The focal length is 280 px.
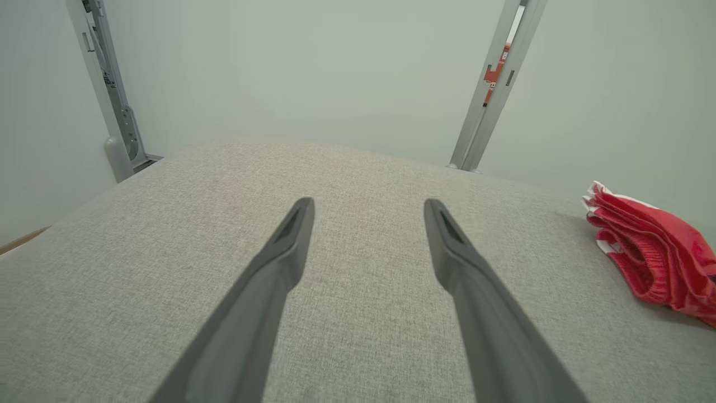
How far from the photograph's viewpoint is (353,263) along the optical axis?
24.0 cm

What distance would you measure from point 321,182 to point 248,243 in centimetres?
12.6

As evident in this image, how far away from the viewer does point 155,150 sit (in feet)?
2.988

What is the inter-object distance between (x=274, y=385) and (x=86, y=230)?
0.236 metres

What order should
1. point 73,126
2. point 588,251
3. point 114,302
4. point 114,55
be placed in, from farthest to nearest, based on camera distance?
point 114,55 → point 73,126 → point 588,251 → point 114,302

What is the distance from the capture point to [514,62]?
61.4 centimetres

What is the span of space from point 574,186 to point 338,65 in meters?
0.721

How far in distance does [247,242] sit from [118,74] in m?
0.914

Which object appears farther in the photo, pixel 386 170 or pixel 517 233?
pixel 386 170

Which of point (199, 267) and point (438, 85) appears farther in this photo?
point (438, 85)

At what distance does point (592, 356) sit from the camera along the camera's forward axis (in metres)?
0.195

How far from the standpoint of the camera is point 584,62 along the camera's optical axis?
0.589 m

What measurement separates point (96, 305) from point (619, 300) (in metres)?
0.435

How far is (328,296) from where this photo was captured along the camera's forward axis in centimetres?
21.1

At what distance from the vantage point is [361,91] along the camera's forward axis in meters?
0.703

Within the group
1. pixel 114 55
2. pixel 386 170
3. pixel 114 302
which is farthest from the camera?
pixel 114 55

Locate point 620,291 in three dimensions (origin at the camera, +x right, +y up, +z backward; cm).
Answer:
(25.1, -9.6, -25.0)

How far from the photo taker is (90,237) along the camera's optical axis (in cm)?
23.7

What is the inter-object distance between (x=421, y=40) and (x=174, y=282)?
65.8cm

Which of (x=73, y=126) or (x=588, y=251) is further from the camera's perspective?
(x=73, y=126)

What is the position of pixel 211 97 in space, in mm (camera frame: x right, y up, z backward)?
(-427, 274, -778)

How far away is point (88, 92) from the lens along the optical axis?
1.788 ft

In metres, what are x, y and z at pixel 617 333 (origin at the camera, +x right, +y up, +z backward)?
(0.212, -0.117, -0.212)
